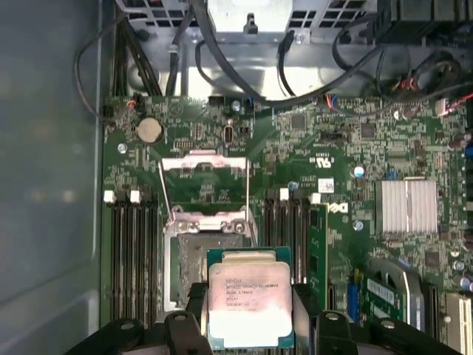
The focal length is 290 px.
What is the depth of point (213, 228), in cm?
23.3
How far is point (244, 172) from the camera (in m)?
0.244
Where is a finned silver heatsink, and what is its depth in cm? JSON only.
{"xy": [406, 203], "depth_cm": 23.1}
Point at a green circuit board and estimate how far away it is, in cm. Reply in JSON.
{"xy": [307, 148], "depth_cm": 24.3}
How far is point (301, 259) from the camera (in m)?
0.234
